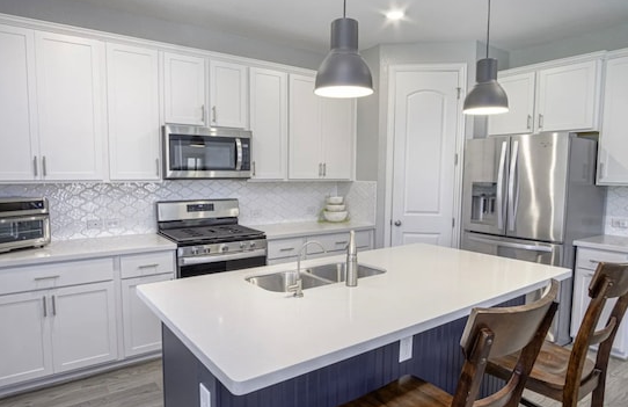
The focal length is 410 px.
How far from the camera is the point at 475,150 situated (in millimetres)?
3748

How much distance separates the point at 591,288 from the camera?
5.02 feet

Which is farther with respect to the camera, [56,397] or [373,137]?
[373,137]

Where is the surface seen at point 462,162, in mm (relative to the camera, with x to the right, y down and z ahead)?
(1429, -389, 3938)

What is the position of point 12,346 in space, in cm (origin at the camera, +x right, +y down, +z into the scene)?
(-185, 87, 250)

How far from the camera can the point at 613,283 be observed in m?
1.52

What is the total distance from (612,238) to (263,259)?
2.94 m

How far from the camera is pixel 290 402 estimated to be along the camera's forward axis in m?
1.49

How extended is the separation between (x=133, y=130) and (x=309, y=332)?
244 centimetres

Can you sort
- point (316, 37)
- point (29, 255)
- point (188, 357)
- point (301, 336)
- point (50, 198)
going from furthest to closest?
point (316, 37) > point (50, 198) > point (29, 255) > point (188, 357) > point (301, 336)

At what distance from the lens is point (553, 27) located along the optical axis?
3.63 metres

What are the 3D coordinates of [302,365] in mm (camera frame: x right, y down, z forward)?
(-32, 470, 1182)

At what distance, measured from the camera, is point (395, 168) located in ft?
13.5

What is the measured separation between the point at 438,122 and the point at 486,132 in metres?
0.54

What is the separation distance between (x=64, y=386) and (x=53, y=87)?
6.60 feet

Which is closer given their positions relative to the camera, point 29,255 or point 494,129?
point 29,255

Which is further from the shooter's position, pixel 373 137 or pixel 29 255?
pixel 373 137

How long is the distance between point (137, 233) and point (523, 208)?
3240mm

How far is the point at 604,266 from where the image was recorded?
1.50 meters

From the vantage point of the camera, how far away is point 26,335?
254 cm

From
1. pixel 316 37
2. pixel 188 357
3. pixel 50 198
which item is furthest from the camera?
pixel 316 37

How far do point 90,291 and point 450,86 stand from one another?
11.5 ft

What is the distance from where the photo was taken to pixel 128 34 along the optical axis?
337 cm
